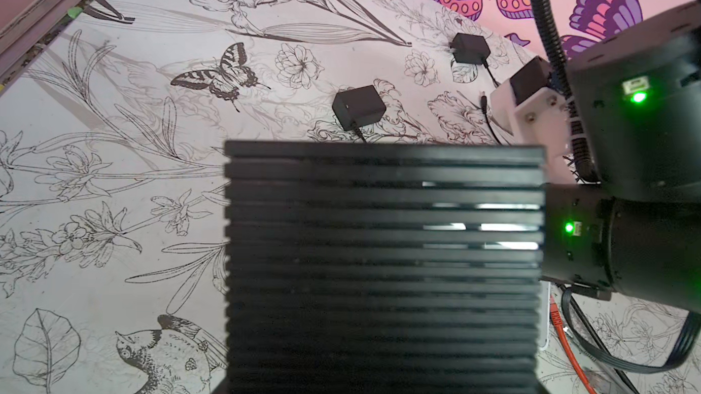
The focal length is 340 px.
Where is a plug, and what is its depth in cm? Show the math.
Location: (472, 52)
Edges: (450, 47), (490, 50)
Span in pixels = sqrt((490 - 450)^2 + (50 - 47)^2) = 40 px
Real span ≈ 6.0 cm
Depth = focal length * real span / span in pixels = 340 * 6.0 / 40 = 51.0 cm
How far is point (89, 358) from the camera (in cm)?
22.4
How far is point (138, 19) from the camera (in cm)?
34.7
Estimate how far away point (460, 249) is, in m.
0.068
